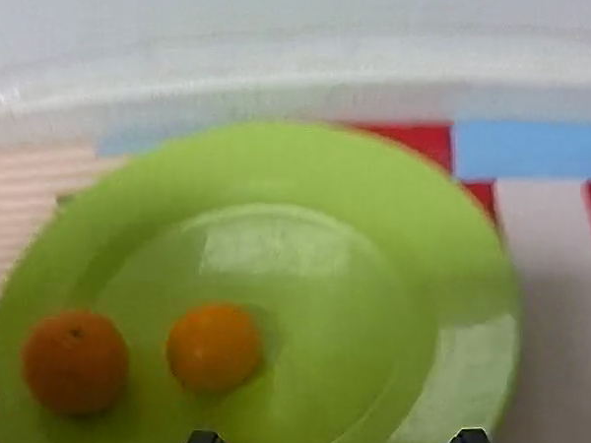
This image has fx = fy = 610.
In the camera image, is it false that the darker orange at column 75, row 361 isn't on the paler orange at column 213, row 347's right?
no

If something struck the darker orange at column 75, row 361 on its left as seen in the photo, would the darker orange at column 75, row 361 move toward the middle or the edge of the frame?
the middle

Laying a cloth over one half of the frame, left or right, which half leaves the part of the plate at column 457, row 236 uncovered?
left

